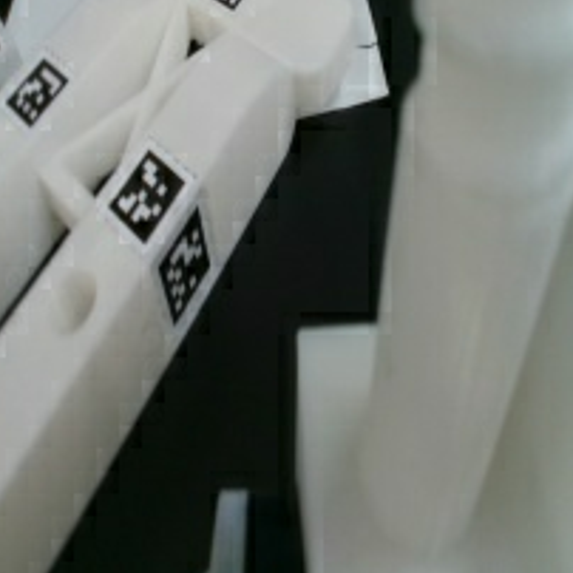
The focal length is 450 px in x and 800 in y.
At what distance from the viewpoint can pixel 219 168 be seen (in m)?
0.165

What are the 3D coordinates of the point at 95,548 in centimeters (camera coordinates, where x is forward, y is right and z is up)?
(14.4, -6.1, -4.7)

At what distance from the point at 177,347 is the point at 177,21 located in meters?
0.097

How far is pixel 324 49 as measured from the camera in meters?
0.193

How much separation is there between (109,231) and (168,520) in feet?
0.192

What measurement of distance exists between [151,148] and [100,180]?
42mm

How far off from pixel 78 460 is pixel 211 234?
0.206 feet

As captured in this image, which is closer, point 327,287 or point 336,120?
point 327,287

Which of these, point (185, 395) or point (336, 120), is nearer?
point (185, 395)

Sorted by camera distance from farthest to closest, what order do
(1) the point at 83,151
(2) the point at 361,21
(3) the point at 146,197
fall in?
(2) the point at 361,21
(1) the point at 83,151
(3) the point at 146,197

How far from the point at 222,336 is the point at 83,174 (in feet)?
0.246

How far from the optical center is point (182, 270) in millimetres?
161

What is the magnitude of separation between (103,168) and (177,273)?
60mm

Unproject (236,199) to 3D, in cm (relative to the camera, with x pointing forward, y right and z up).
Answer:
(17.8, -2.0, 1.9)

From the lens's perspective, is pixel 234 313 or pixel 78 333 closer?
pixel 78 333

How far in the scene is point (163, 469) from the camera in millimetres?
152

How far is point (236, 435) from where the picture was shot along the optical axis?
0.503ft

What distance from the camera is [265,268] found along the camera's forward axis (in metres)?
0.179

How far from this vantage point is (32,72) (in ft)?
0.640

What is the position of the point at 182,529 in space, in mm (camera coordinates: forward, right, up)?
(143, -33, -44)

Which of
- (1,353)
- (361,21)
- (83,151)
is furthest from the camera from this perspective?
(361,21)

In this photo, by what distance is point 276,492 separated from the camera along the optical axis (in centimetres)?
14.4

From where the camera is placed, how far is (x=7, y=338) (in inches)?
5.47
